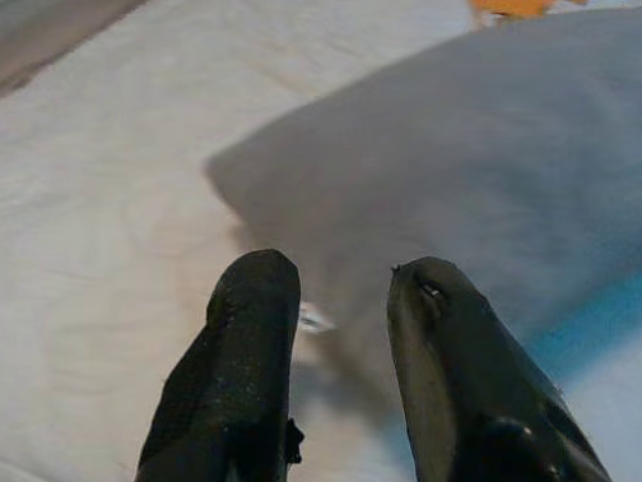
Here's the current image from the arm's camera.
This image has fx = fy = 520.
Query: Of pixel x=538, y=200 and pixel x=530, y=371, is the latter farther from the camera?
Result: no
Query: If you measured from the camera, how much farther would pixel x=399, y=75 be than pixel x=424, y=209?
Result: 9.1 cm
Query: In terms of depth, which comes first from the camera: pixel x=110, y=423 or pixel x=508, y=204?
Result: pixel x=508, y=204
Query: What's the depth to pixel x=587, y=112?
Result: 27.7 cm
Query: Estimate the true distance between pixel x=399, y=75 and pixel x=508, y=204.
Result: 13.2 cm
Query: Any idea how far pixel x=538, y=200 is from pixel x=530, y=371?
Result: 20.3 cm
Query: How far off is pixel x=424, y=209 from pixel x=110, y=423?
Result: 25.8 cm
